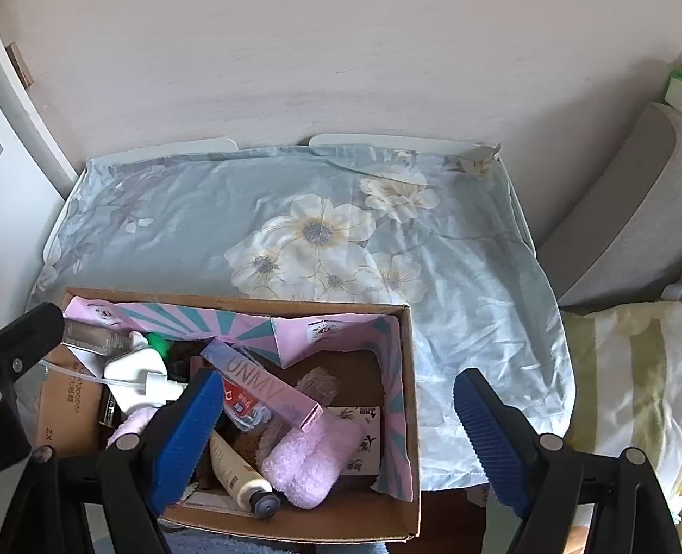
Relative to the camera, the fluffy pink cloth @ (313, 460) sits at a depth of 207 millimetres.
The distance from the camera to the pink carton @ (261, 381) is 241 millimetres.
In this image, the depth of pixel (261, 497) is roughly 176 millimetres.
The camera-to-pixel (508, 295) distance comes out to 345 millimetres.
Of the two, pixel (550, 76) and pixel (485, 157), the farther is pixel (485, 157).
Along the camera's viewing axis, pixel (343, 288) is 348 millimetres out.
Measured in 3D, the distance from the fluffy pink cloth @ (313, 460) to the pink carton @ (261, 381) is 72 millimetres.
